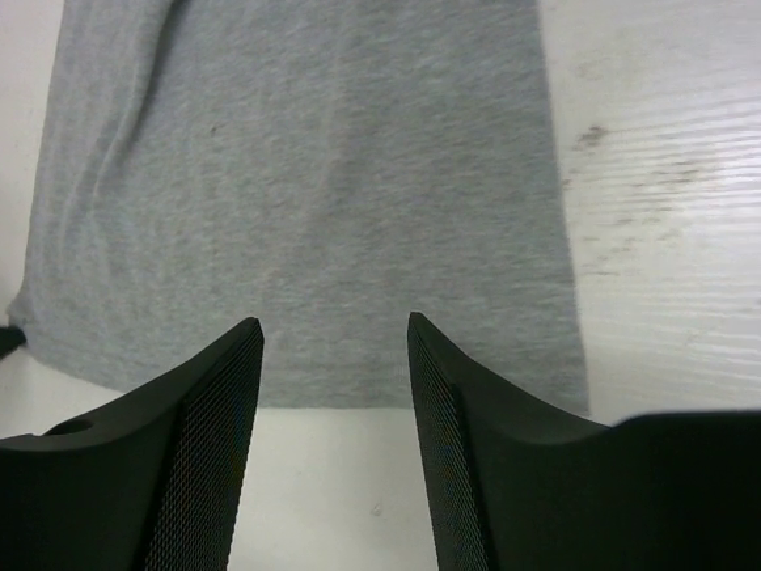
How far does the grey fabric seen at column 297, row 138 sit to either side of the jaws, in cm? left 2
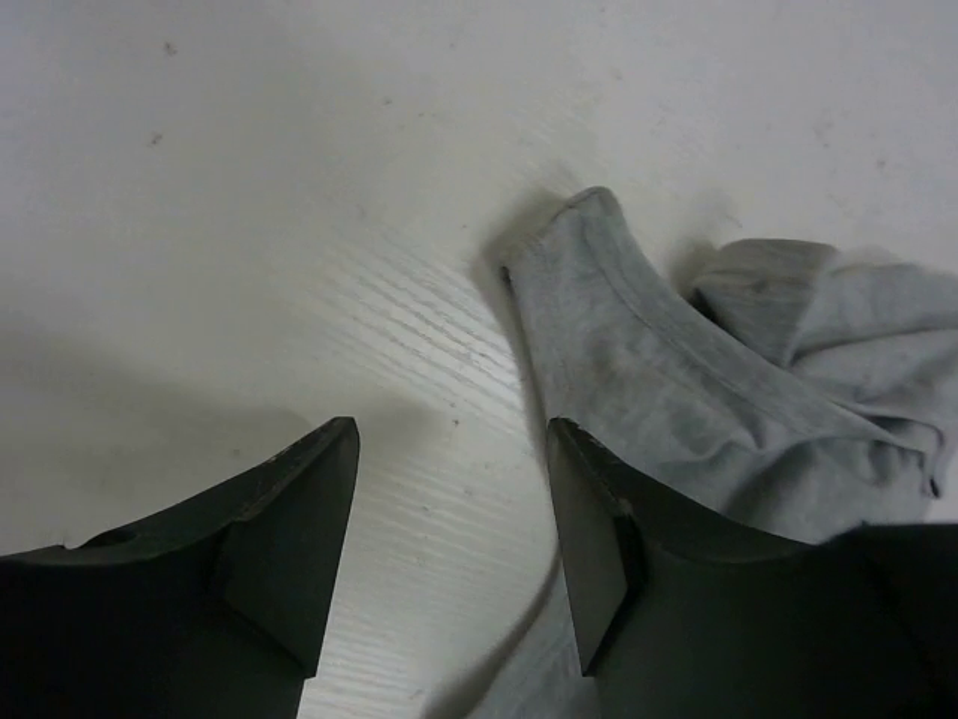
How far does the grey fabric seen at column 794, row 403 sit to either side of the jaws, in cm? right 12
